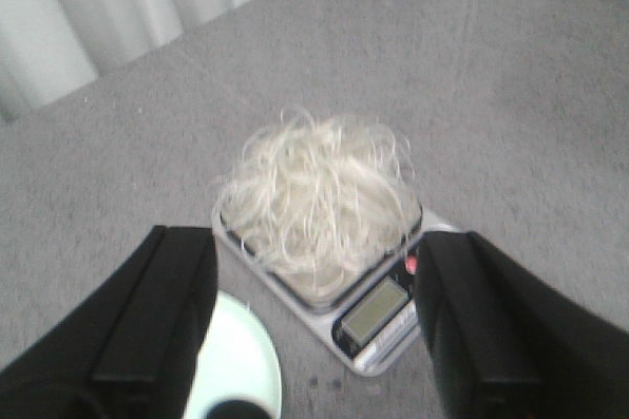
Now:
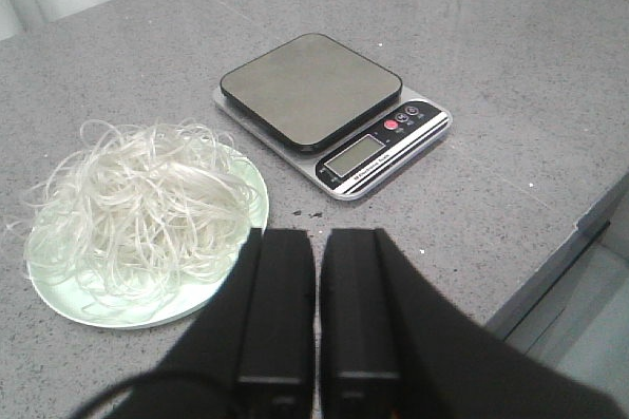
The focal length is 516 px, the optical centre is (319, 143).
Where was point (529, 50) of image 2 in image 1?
[557, 142]
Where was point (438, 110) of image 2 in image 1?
hidden
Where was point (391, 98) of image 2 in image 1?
[412, 230]
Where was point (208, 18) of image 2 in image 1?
[203, 102]
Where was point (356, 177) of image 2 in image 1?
[377, 344]
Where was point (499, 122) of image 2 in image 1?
[532, 249]
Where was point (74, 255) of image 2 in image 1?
out of view
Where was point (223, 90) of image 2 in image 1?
[223, 225]
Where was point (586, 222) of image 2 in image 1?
out of view
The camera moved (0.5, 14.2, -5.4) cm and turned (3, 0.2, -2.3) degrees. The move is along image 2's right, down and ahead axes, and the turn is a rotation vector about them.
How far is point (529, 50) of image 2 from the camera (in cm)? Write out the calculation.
In image 1: (557, 142)
Lens distortion: small
With the camera's turn undone = (557, 142) rotated by (-3, -0.2, 2.3) degrees = (555, 179)
Parallax in y = 179 − 50 = 129 px
Pixels from centre = 179 − 143 = 36 px
Depth = (focal length × move down − pixels from centre × move ahead) / parallax = (516 × 14.2 − 36 × (-5.4)) / 129 = (7327.2 − (-194.4)) / 129 = 7521.6 / 129 = 58.3 cm
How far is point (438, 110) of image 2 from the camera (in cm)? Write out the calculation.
In image 1: hidden, so can't triangulate
Depth ≈ 48.2 cm
